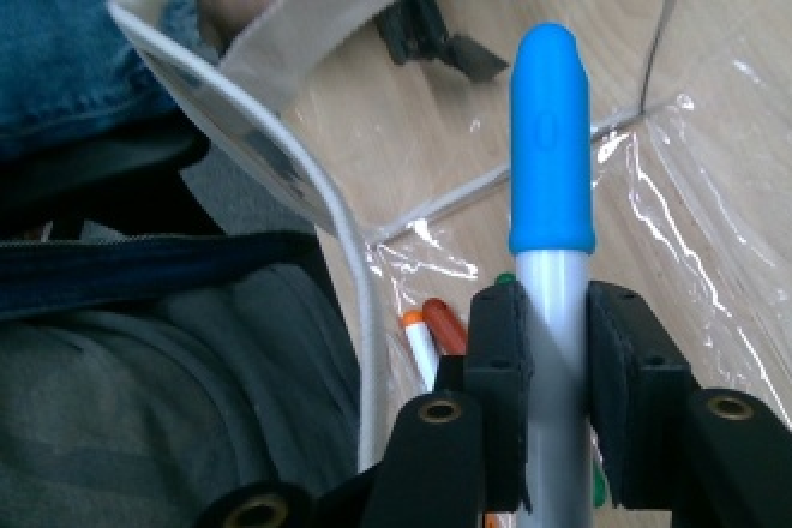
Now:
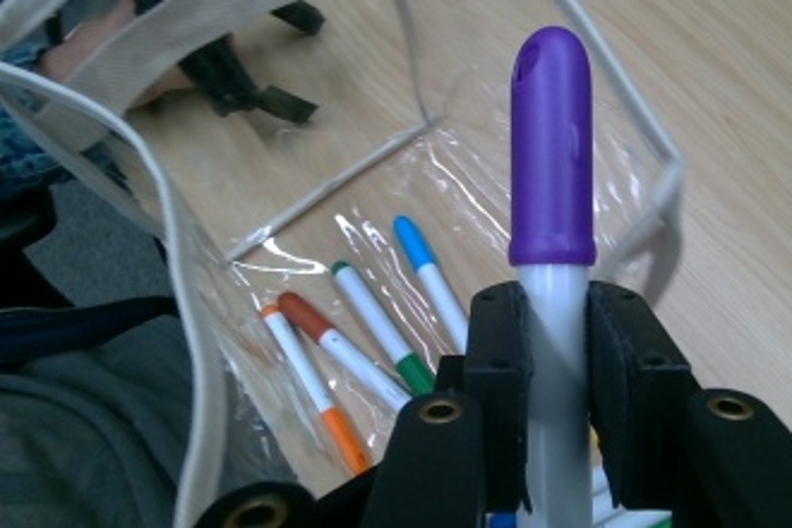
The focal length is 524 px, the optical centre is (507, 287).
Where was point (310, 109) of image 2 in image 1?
[499, 67]
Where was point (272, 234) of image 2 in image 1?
[429, 219]
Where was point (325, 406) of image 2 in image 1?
hidden
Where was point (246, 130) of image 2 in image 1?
[420, 84]
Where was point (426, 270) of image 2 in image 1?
hidden
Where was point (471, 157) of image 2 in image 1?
[689, 167]
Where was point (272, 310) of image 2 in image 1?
[415, 319]
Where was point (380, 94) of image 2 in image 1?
[585, 60]
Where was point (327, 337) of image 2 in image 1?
hidden
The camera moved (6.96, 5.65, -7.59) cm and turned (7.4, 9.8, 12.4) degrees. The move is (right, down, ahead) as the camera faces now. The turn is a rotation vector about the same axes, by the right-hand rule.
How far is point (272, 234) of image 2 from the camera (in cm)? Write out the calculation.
In image 1: (429, 219)
Lens distortion: small
Without the rotation = (429, 219) rotated by (-7.4, -9.8, -12.4) degrees = (329, 314)
Parallax in y = 314 - 234 = 80 px
Pixels from centre = 314 - 287 = 27 px
Depth = (focal length * move down - pixels from centre * move ahead) / parallax = (524 * 5.65 - 27 * (-7.59)) / 80 = (2960.6 - (-204.93)) / 80 = 3165.53 / 80 = 39.6 cm
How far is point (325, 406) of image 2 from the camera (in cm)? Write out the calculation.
In image 1: hidden, so can't triangulate
Estimated depth ~ 33.2 cm
